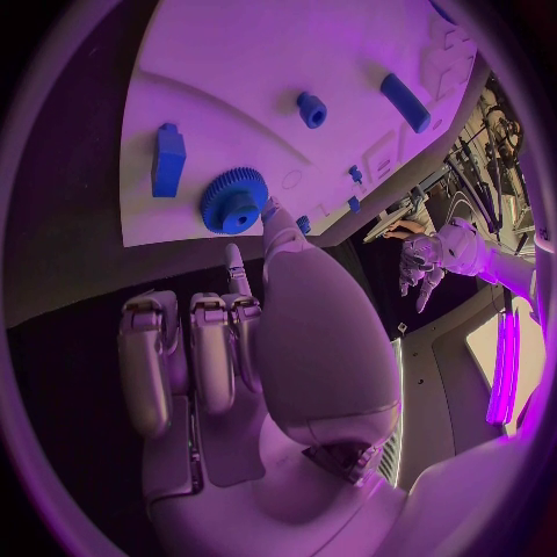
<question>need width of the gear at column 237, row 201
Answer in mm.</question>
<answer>54 millimetres</answer>
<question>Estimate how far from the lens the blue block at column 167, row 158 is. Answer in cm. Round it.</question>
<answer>5 centimetres</answer>
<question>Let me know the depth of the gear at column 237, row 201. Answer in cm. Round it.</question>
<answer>11 centimetres</answer>
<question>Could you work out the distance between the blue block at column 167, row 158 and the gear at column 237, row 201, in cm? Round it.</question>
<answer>6 centimetres</answer>
